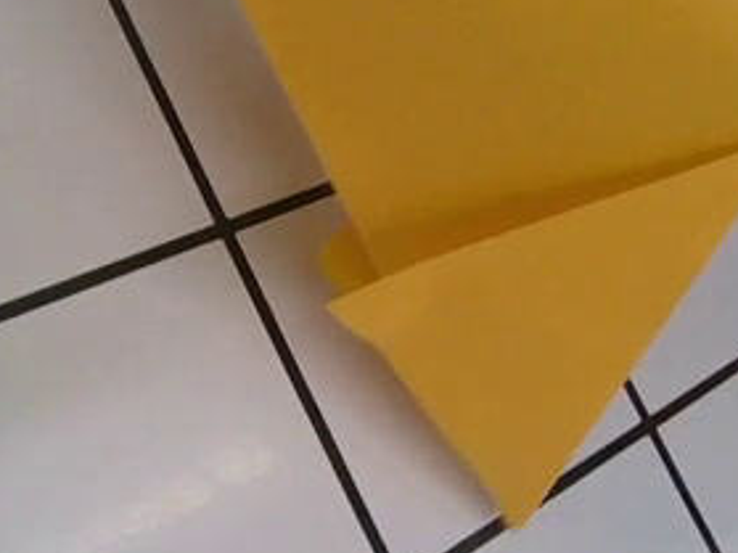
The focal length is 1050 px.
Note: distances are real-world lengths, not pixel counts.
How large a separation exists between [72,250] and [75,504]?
59 mm

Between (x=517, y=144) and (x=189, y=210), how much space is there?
107 millimetres

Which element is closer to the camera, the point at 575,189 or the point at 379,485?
the point at 575,189

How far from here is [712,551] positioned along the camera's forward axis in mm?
316

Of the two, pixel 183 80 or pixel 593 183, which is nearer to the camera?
pixel 593 183

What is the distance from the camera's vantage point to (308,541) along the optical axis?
25.3cm

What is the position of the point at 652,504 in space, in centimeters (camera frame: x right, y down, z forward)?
(8.1, 6.5, 31.0)

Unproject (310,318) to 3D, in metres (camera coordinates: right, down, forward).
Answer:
(-0.015, 0.011, 0.272)

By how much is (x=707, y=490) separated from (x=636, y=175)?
171 millimetres

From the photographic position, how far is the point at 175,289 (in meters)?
0.255

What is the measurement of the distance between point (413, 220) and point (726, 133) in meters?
0.057

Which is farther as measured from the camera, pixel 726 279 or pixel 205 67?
pixel 726 279

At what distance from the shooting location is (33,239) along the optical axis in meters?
0.241

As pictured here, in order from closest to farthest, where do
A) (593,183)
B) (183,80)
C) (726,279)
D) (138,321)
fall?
(593,183), (138,321), (183,80), (726,279)

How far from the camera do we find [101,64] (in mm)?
263

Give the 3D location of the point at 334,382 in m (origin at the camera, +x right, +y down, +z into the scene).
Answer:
(-0.009, 0.027, 0.270)

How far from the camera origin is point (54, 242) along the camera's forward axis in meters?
0.243

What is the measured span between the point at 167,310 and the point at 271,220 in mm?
39

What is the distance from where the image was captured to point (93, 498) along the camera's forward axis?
23.1 cm

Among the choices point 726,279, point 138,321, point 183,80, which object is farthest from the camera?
point 726,279

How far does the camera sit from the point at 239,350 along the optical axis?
0.849 ft

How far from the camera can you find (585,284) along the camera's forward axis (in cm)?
20.0

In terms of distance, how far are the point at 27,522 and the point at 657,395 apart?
0.624 ft
